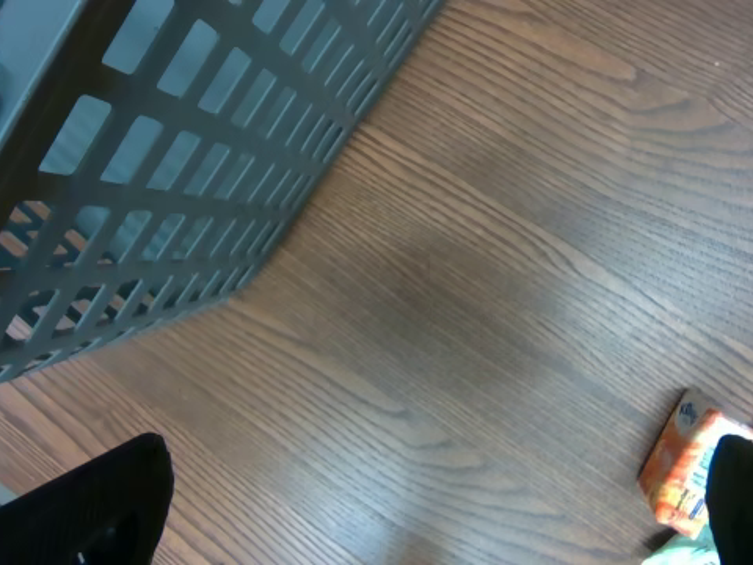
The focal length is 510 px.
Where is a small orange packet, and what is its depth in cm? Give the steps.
Location: (675, 470)
Opposite edges: (658, 522), (721, 413)
Size in pixels = sqrt((721 - 658)**2 + (522 - 413)**2) = 126 px
True size ~ 7.4 cm
Depth = focal length * true size / size in pixels = 510 * 7.4 / 126 = 30.0 cm
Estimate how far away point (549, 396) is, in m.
0.357
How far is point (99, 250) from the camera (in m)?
0.190
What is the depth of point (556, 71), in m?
0.347
